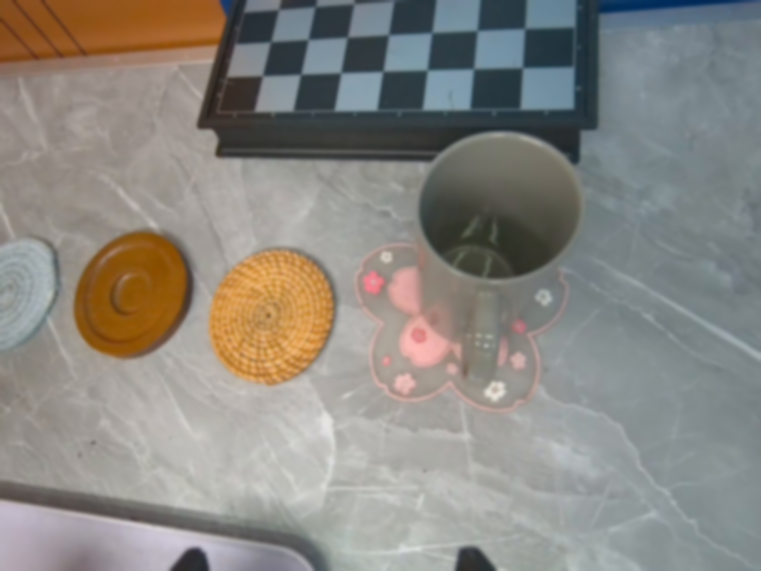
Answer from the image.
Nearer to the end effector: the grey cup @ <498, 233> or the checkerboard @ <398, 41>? grey cup
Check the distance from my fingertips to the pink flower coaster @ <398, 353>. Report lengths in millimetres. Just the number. 225
